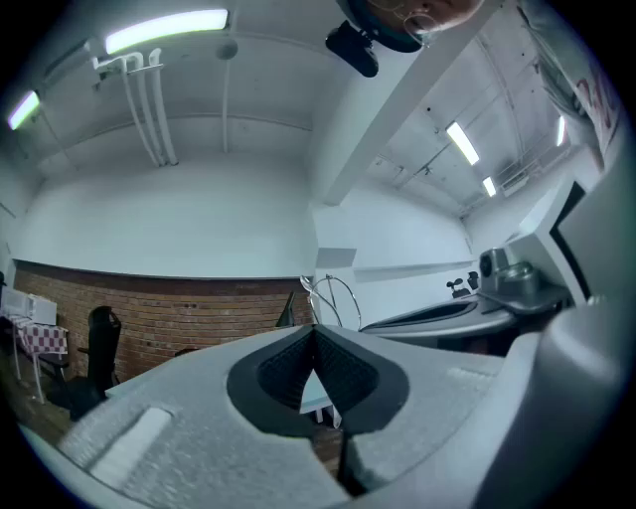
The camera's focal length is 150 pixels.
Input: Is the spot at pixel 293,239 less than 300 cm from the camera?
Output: yes
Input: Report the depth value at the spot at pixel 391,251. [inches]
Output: Around 79.7 in.
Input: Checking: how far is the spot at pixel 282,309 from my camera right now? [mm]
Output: 1321 mm or so.
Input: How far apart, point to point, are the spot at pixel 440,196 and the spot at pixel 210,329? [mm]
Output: Estimated: 4981 mm.
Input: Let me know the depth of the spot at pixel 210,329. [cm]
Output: The spot at pixel 210,329 sits about 102.4 cm away.
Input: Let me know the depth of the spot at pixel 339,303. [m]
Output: It's about 1.330 m away.
